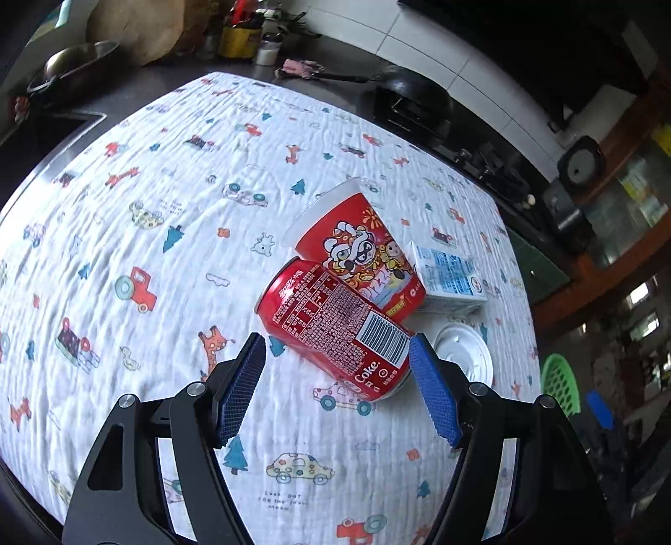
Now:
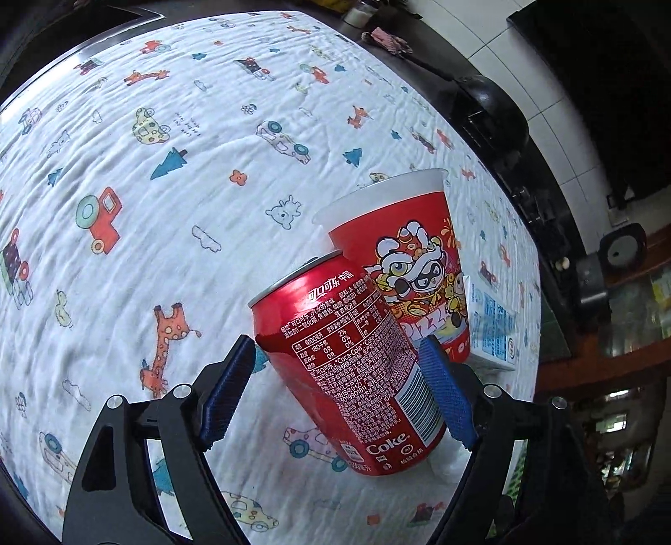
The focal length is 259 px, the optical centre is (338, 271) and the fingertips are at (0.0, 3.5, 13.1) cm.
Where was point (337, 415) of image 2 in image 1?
[327, 361]
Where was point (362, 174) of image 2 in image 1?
[310, 198]
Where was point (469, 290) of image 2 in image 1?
[415, 252]
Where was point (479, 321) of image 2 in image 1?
[432, 271]
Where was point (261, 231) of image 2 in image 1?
[252, 263]
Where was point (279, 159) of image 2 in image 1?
[246, 210]
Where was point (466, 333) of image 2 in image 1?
[414, 281]
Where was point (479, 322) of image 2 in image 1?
[432, 272]
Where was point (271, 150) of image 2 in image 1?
[238, 205]
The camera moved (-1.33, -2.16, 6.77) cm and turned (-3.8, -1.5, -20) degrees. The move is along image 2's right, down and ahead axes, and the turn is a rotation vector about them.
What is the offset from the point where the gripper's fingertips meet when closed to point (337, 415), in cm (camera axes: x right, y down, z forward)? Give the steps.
Match in image 1: (327, 361)
Lens distortion: too large to triangulate
Estimated depth ≈ 9.7 cm
Right of the camera ≈ 0.0 cm
Down from the camera ≈ 6.0 cm
Offset = (right, down, depth) - fingertips = (0.0, 6.0, 9.7) - (0.0, 3.5, 13.1) = (0.0, 2.5, -3.4) cm
Between the fingers? maybe
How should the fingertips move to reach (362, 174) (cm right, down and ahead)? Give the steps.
Match in image 1: (310, 198)
Lens distortion: too large to triangulate
Estimated depth ≈ 22.6 cm
Right of the camera ≈ 2.3 cm
Down from the camera ≈ -8.9 cm
Offset = (right, down, depth) - fingertips = (2.3, -8.9, 22.6) - (0.0, 3.5, 13.1) = (2.3, -12.4, 9.5) cm
Between the fingers? no
